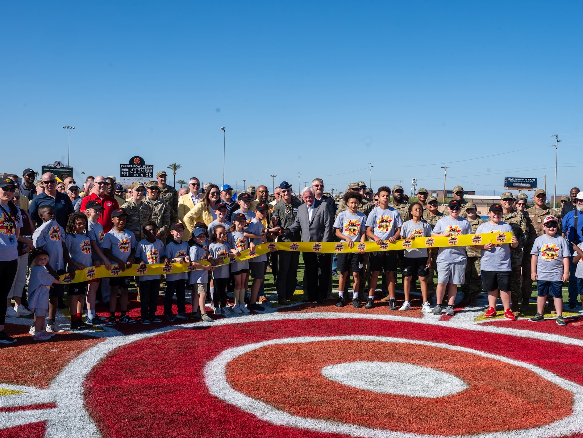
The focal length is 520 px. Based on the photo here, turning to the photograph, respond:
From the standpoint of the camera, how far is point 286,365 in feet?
20.2

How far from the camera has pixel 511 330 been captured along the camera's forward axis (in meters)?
8.14

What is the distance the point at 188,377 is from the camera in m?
5.66

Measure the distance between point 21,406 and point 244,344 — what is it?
2.92 meters

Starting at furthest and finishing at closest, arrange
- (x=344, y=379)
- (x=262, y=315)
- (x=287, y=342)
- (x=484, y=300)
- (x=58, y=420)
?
(x=484, y=300) > (x=262, y=315) > (x=287, y=342) > (x=344, y=379) > (x=58, y=420)

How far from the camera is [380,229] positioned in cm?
962

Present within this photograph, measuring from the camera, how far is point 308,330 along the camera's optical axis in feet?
26.2

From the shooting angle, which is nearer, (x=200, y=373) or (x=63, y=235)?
(x=200, y=373)

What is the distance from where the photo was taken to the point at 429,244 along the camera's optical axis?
929cm

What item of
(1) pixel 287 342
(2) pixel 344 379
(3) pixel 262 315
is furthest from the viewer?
(3) pixel 262 315

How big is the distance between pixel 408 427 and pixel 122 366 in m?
3.38

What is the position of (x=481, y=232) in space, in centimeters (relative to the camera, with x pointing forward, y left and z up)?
(914, -339, -24)

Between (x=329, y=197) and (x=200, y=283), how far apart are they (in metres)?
3.28

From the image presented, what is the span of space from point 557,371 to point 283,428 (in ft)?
12.0

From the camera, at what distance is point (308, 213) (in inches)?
397

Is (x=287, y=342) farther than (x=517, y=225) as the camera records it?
No

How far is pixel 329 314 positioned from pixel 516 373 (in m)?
3.78

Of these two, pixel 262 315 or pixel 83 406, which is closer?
pixel 83 406

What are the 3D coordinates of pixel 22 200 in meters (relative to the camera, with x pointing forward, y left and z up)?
(9.58, 4.90, 0.33)

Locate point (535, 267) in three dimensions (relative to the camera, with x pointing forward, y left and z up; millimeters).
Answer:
(8547, -4096, -809)

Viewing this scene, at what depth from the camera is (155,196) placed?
32.2 feet

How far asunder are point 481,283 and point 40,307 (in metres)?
7.87

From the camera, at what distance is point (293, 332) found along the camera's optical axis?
7.81 m
